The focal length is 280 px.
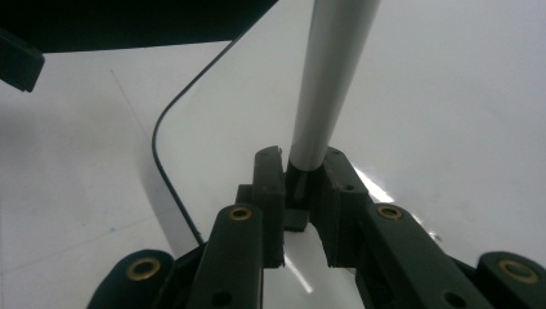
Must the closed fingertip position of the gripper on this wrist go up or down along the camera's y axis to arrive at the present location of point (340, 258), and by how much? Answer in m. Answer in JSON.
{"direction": "down", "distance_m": 0.022}

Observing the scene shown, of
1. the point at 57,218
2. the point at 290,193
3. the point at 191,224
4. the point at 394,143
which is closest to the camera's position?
the point at 290,193

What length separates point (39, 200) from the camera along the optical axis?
0.169 metres

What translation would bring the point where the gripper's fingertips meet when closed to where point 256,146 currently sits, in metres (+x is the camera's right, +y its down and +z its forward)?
(-0.017, -0.011, 0.030)

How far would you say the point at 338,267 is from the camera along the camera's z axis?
0.250ft

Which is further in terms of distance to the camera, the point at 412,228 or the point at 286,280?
the point at 286,280

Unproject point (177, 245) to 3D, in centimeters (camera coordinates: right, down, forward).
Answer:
(-5.6, 5.3, 16.3)

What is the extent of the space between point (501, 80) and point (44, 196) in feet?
0.802

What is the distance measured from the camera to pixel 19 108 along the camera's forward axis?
22.6 cm

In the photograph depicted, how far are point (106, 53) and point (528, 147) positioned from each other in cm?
37.6

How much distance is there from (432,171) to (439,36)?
0.209 feet

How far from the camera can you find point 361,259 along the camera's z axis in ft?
0.241

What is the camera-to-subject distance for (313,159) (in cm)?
8.5

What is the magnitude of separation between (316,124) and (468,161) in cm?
6.7

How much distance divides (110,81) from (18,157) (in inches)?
4.59

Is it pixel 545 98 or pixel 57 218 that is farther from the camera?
pixel 57 218

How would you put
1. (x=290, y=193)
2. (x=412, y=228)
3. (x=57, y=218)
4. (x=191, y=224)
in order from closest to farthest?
(x=412, y=228), (x=290, y=193), (x=191, y=224), (x=57, y=218)

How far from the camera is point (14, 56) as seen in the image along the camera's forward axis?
14.7 centimetres

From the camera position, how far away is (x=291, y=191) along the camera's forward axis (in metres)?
0.093

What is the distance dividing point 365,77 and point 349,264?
0.090m

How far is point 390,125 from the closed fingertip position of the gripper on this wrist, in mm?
46

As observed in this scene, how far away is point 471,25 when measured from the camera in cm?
12.0

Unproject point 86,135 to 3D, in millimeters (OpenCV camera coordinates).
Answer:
(-145, -14, 217)

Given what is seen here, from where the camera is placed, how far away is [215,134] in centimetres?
15.7

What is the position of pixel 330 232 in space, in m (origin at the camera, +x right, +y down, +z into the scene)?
(0.016, 0.022, 0.078)

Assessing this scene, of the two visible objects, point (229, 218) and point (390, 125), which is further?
point (390, 125)

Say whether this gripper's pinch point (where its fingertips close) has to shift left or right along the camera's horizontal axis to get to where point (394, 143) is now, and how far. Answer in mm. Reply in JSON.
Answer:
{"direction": "right", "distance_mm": 41}
